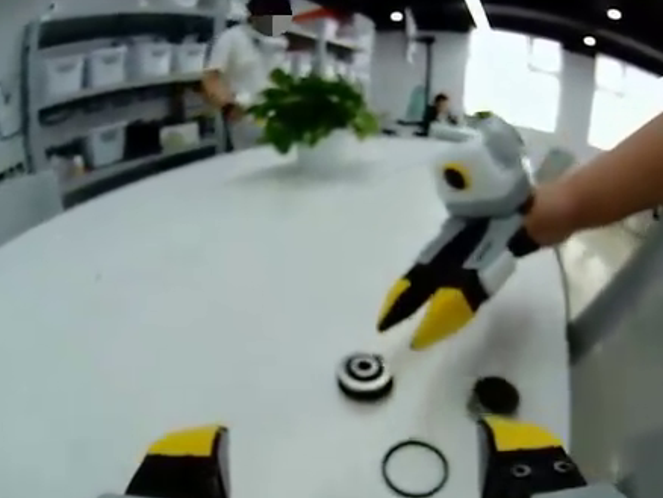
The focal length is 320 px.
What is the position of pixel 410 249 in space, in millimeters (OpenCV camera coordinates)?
(114, -1, 455)

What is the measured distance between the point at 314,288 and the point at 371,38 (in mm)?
4719

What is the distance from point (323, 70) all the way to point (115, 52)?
2.172 metres

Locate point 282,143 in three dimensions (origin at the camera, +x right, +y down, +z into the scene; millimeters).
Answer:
(-132, -284, 825)

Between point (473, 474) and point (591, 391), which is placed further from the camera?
point (591, 391)

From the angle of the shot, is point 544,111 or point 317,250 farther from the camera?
point 544,111

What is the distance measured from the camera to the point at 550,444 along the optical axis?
68mm

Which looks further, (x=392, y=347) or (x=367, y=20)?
(x=367, y=20)

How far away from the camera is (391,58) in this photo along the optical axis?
4.318 metres

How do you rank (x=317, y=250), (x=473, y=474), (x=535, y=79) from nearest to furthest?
(x=473, y=474)
(x=317, y=250)
(x=535, y=79)

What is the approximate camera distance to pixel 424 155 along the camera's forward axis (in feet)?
3.923

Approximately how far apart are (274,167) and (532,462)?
100.2 centimetres

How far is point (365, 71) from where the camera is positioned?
399.0 cm

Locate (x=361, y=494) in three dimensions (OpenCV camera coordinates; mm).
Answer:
(17, 150, 156)

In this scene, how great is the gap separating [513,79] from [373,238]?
4.988 meters

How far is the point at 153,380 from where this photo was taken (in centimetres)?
23.7

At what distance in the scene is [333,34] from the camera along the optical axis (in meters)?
3.098

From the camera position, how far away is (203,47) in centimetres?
191.7

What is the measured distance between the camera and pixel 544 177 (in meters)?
0.978

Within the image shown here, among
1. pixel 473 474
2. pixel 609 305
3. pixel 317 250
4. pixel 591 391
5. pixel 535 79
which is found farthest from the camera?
pixel 535 79

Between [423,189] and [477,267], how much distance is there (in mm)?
561

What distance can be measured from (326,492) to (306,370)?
4.36 inches

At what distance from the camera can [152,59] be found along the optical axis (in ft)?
5.336
